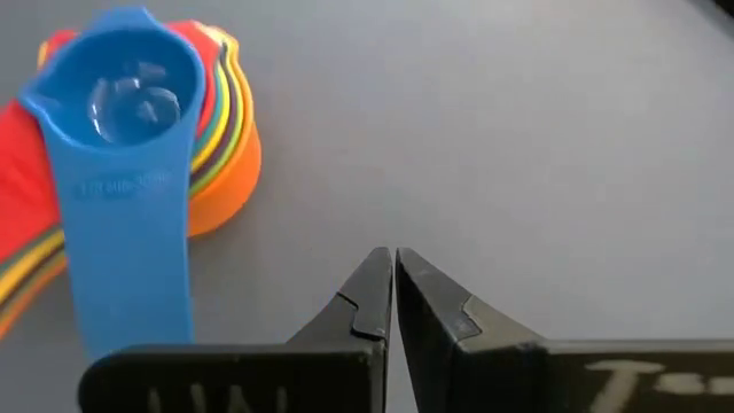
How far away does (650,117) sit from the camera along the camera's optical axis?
0.215 m

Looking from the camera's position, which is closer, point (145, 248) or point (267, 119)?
point (145, 248)

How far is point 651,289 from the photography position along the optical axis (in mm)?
182

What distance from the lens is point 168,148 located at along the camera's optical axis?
0.112 m

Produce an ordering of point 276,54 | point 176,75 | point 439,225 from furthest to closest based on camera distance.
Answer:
1. point 276,54
2. point 439,225
3. point 176,75

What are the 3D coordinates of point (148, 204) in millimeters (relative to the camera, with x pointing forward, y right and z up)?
(106, -62, 1)

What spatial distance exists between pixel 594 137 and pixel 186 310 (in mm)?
219

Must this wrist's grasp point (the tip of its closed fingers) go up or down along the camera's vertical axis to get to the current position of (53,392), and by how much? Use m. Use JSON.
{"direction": "down", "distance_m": 0.056}

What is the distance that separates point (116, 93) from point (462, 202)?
0.502 ft

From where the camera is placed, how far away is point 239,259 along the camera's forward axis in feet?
0.554

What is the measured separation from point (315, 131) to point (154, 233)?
0.107 metres

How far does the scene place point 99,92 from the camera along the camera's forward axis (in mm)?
124

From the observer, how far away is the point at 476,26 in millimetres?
226

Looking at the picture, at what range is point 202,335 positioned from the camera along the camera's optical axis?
15.7cm

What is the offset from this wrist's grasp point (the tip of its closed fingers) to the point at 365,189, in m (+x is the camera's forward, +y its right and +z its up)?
(0.077, -0.009, 0.027)

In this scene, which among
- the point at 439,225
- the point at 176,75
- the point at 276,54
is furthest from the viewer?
the point at 276,54

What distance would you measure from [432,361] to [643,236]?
7.09 inches

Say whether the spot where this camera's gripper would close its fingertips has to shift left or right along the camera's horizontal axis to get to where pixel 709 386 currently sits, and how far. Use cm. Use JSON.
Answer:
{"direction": "right", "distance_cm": 2.2}

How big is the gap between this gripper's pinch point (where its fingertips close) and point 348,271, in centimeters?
6.6

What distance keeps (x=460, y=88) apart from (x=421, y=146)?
0.147 ft

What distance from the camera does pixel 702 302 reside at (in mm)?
182

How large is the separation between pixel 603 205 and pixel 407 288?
0.160m

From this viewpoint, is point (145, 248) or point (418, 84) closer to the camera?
point (145, 248)

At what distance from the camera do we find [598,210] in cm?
19.3

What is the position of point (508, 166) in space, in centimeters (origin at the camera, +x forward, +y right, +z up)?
(19.7, 7.8, 2.1)

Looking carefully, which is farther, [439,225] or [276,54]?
[276,54]

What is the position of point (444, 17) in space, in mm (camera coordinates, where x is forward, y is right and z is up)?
(226, 50, 116)
